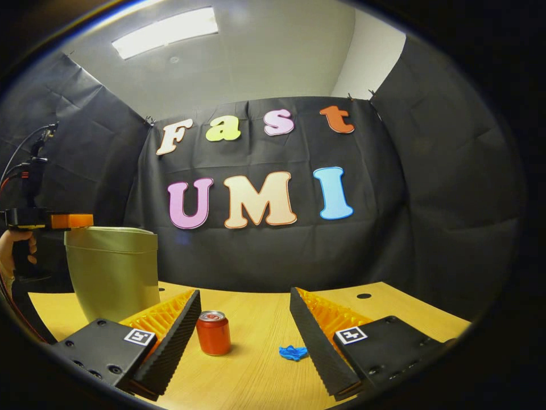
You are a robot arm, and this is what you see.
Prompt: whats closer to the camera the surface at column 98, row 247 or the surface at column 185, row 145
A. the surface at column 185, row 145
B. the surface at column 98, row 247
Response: B

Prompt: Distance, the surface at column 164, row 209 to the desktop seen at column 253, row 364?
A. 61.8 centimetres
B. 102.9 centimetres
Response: B

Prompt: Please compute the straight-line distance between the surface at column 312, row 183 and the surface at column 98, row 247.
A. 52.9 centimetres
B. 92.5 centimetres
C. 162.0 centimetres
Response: B

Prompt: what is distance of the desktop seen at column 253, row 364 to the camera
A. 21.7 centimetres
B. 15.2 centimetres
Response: A

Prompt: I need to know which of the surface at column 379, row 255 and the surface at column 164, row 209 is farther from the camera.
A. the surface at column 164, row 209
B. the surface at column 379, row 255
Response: A

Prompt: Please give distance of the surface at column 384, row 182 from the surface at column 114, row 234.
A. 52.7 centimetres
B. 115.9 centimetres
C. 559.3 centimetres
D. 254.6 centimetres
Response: B

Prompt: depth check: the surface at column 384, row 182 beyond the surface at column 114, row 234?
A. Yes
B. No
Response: A

